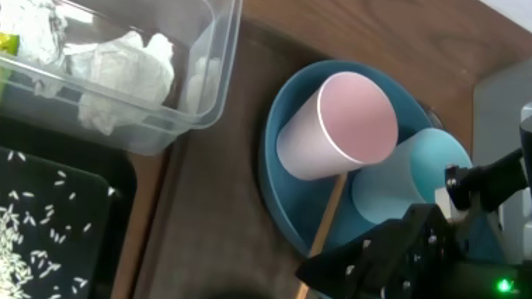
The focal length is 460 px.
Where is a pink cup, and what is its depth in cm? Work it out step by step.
Location: (337, 136)
Edges: (300, 179), (381, 91)
Apparent size = √((381 - 300)² + (179 - 91)²) = 120 px
Actual size ≈ 9.7 cm
Distance = focal length · actual size / apparent size = 460 · 9.7 / 120 = 37.2 cm
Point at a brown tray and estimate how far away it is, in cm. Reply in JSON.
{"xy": [222, 256], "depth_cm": 37.9}
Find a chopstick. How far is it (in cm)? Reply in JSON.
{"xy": [331, 208], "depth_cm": 38.4}
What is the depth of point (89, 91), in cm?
27.6
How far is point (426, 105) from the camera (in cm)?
51.7
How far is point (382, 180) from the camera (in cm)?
39.3
